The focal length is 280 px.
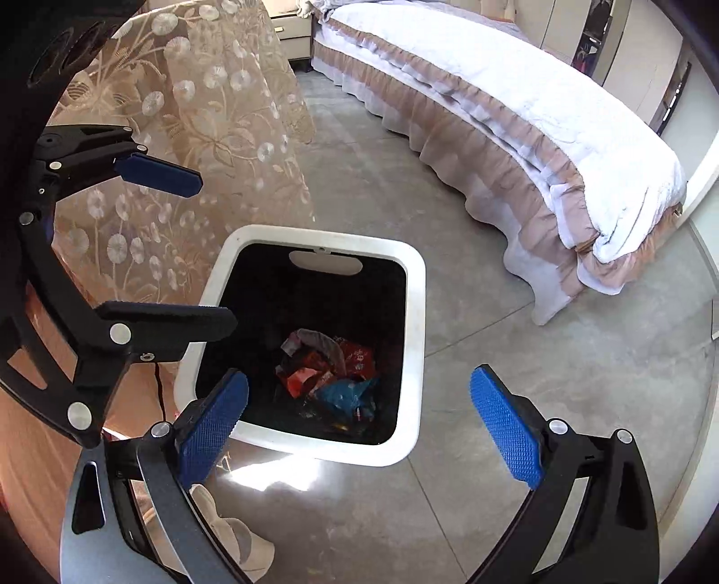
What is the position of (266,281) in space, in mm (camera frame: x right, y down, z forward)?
(-115, -17, 333)

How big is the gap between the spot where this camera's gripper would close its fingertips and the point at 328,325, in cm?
31.5

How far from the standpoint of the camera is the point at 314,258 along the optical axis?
11.40 inches

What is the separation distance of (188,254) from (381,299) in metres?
0.26

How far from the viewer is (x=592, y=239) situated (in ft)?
0.98

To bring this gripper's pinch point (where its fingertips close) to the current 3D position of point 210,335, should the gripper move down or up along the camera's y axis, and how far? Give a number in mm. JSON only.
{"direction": "up", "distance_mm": 22}

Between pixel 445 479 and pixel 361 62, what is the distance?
135.7cm

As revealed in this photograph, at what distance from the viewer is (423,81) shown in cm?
57.8

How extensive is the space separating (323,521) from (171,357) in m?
0.46

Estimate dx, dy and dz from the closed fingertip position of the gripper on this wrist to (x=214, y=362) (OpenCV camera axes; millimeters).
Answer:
(-138, 28, 104)

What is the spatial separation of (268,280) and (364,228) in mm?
378

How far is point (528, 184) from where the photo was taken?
0.45 meters

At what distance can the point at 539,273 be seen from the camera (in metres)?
0.51

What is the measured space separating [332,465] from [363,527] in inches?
5.36

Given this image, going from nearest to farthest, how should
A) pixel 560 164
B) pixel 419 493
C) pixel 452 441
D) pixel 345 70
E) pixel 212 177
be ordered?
pixel 212 177 → pixel 560 164 → pixel 419 493 → pixel 452 441 → pixel 345 70

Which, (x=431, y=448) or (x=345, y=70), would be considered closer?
(x=431, y=448)

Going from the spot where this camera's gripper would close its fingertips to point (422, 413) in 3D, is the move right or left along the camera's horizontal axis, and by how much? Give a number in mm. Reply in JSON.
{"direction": "right", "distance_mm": 114}

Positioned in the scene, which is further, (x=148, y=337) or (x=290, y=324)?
(x=290, y=324)

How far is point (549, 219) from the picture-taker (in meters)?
0.42

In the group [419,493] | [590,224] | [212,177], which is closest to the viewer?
[212,177]

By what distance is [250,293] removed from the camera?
30.9 centimetres

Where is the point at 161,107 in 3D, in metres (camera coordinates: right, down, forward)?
(-0.176, -0.168, 0.155)

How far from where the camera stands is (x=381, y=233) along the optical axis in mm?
654

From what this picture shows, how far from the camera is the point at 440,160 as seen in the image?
0.70 m

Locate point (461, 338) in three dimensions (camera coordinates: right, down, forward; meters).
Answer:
(0.210, 0.087, 0.535)

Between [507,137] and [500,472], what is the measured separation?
0.66m

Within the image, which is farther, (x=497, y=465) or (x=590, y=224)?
(x=497, y=465)
